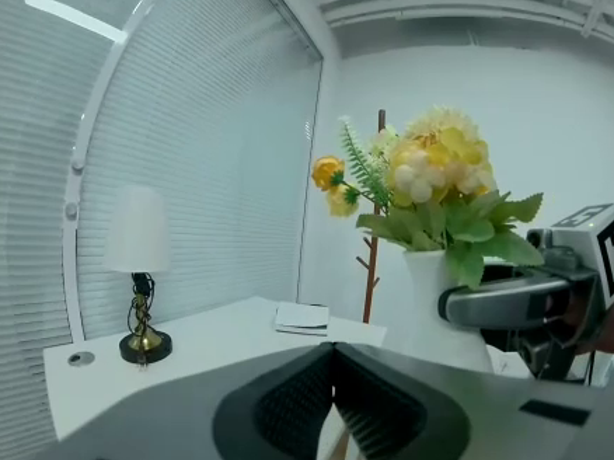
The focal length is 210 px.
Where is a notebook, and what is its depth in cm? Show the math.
Location: (292, 317)
Edge pixels: (276, 316), (327, 321)
Size in pixels = √((327 - 276)² + (321 - 316)²) = 51 px
Physical size ≈ 15.3 cm
Depth = focal length × physical size / size in pixels = 210 × 15.3 / 51 = 63.0 cm
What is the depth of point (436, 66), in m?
1.212
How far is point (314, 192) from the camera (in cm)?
132.4
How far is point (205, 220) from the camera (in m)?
0.678
